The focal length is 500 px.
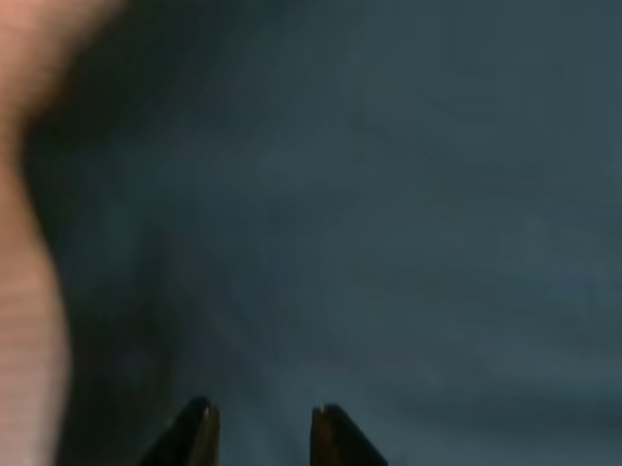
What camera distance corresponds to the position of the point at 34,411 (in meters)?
0.17

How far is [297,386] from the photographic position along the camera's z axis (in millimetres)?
190

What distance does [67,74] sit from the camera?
0.15m

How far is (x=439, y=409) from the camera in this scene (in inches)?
8.17

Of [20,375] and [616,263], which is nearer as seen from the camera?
[20,375]

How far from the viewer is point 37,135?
15.4cm

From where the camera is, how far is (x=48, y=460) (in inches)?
6.73

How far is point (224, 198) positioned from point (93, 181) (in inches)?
1.72

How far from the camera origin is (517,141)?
0.20m

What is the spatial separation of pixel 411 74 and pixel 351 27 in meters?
0.03

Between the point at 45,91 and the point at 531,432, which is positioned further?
the point at 531,432

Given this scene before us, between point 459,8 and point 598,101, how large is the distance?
67mm

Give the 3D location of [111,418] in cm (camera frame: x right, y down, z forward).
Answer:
(-7.2, 6.7, 17.4)

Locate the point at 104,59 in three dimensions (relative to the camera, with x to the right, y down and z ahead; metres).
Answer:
(-0.066, -0.055, 0.155)

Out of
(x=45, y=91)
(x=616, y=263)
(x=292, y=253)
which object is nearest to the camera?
(x=45, y=91)

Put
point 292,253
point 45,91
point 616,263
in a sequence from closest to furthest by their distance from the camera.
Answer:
point 45,91
point 292,253
point 616,263

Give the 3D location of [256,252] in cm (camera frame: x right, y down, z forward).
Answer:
(-2.0, 0.7, 17.8)

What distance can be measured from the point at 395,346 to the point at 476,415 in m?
0.05

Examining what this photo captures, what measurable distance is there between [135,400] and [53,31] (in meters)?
0.13

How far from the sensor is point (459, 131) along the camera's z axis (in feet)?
0.62

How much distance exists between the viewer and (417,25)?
17.9 centimetres

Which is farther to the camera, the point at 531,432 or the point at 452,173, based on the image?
the point at 531,432

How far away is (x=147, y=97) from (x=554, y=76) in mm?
149
